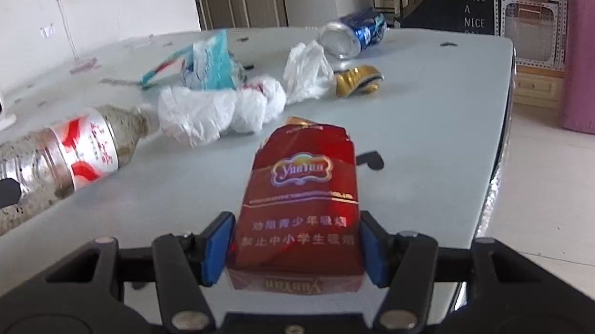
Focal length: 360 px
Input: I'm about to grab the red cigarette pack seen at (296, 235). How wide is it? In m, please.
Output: 0.04
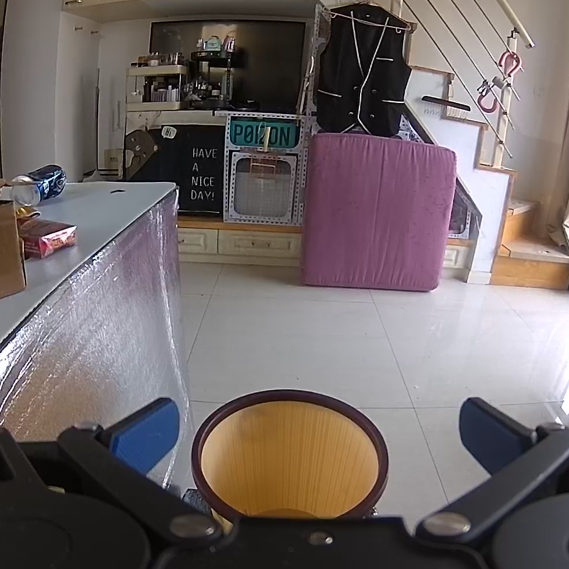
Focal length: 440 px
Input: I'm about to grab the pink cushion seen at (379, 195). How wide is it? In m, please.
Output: 0.72
